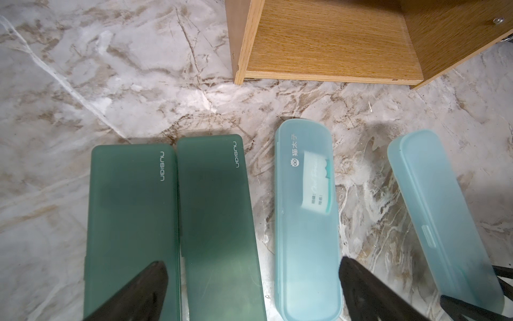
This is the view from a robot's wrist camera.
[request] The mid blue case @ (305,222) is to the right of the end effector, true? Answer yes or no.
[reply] yes
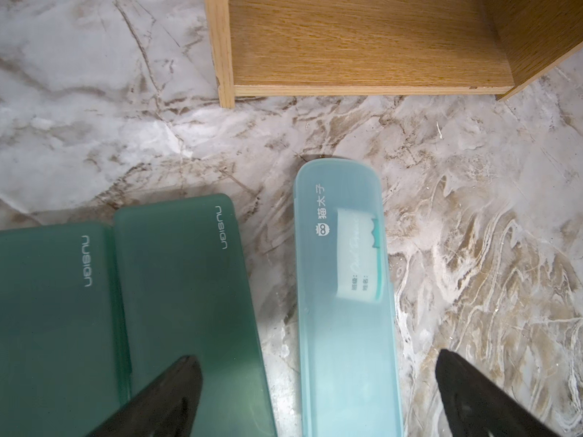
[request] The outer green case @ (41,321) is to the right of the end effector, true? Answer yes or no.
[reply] no
